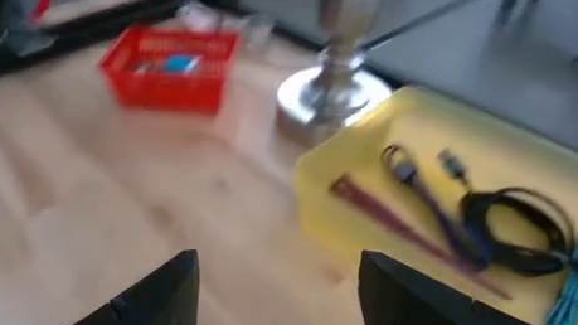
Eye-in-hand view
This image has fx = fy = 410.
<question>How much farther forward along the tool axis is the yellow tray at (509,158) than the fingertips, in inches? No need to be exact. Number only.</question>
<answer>11</answer>
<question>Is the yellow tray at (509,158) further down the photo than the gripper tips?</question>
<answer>no</answer>
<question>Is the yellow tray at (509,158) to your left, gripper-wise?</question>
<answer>no</answer>
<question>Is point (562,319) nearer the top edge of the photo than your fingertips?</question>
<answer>no</answer>
